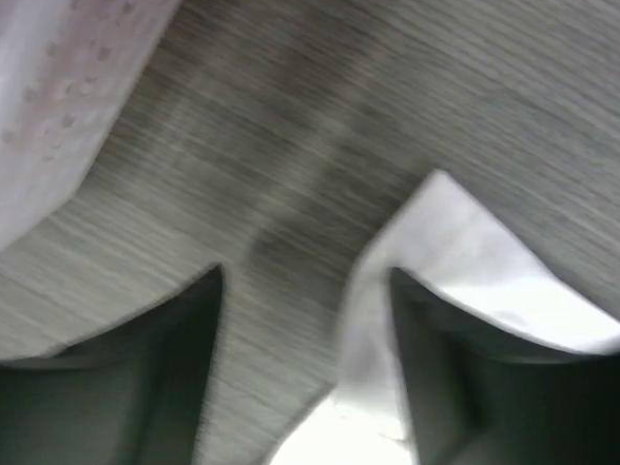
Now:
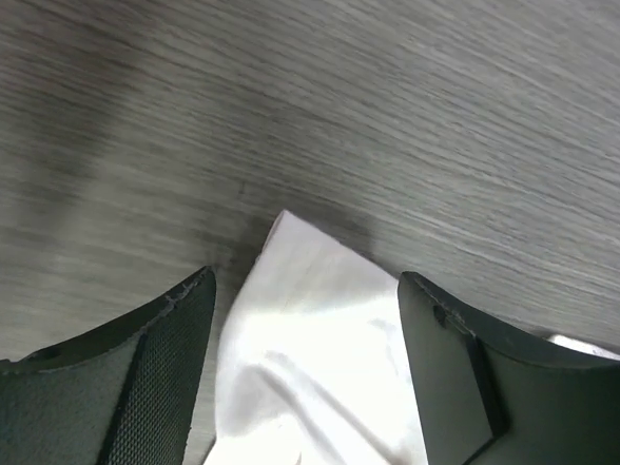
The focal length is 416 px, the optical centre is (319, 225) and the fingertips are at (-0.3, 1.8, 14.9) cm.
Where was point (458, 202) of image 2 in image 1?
out of view
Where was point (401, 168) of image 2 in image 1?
[612, 171]
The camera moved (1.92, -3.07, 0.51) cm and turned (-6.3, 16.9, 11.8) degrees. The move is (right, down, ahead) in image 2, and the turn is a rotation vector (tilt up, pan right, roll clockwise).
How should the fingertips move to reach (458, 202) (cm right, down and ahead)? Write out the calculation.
Same point in image 1: out of view, so can't triangulate
Depth by eye: about 17.1 cm
Right of the camera = (x - centre x) * depth / focal length = (458 - 319) * 17.1 / 416 = 5.7 cm
Down from the camera = (y - centre y) * depth / focal length = (202 - 225) * 17.1 / 416 = -0.9 cm
From the fingertips = (right, down, depth) - fingertips = (5.7, -0.9, 17.1) - (-0.3, 1.8, 14.9) = (6.0, -2.7, 2.2) cm
Between the fingers? no
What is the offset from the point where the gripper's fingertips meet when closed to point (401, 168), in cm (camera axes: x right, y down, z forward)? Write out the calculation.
Same point in image 1: (612, 171)
Lens distortion: small
Without the rotation = (612, 171) rotated by (6.3, -16.9, -11.8) degrees = (443, 94)
Disparity in y = 94 - 168 = -74 px
Pixels from centre = 94 - 225 = -131 px
Depth = (focal length * move down - pixels from centre * move ahead) / disparity = (416 * (-3.07) - (-131) * 0.51) / (-74) = (-1277.12 - (-66.81)) / (-74) = -1210.31 / (-74) = 16.4 cm
Right of the camera = (x - centre x) * depth / focal length = (401 - 319) * 16.4 / 416 = 3.2 cm
Down from the camera = (y - centre y) * depth / focal length = (168 - 225) * 16.4 / 416 = -2.2 cm
From the fingertips = (right, down, depth) - fingertips = (3.2, -2.2, 16.4) - (-0.3, 1.8, 14.9) = (3.5, -4.0, 1.5) cm
Between the fingers? no
